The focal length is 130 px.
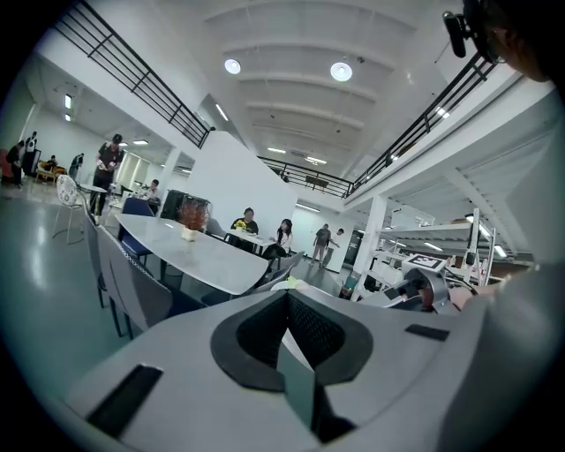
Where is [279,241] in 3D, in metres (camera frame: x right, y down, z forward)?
(-0.093, 0.323, 2.731)

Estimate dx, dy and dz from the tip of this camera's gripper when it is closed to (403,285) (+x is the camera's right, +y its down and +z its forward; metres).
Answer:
(0.166, 0.034, 0.037)

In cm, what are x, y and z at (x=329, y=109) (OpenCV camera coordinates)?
(190.0, -482.3, 434.9)

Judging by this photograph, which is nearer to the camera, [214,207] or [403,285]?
[403,285]

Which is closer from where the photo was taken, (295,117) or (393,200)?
(393,200)

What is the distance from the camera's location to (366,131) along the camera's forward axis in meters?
4.281

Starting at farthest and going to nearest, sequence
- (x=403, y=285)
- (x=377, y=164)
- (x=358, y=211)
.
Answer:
(x=358, y=211) > (x=377, y=164) > (x=403, y=285)

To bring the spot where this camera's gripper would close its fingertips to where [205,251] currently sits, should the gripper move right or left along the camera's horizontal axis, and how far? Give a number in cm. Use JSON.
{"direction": "left", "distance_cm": 51.4}

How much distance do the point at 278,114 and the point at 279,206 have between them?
16.817 ft

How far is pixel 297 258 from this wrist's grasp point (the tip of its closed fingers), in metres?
1.935

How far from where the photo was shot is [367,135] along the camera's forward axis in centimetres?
423.7

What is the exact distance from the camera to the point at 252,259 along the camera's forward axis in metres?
0.973

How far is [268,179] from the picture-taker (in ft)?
12.595

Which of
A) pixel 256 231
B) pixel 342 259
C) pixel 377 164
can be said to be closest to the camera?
pixel 256 231

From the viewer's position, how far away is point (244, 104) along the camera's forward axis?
513.3 centimetres

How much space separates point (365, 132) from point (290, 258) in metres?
6.097

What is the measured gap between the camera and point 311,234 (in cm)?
609.2

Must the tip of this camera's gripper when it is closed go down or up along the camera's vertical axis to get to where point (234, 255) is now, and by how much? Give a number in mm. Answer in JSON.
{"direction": "down", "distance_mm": 162}

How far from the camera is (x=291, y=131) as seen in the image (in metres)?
6.303

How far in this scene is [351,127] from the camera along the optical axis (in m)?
4.787

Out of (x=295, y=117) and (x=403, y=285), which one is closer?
(x=403, y=285)

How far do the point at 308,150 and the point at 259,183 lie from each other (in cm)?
528.3

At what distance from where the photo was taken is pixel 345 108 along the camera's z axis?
3.989m

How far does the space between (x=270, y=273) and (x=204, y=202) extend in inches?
107.72

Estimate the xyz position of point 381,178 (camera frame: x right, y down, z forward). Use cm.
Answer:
(210.8, -101.6, 241.5)

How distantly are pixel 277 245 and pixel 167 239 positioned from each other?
6.578 ft

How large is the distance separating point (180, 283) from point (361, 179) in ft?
20.493
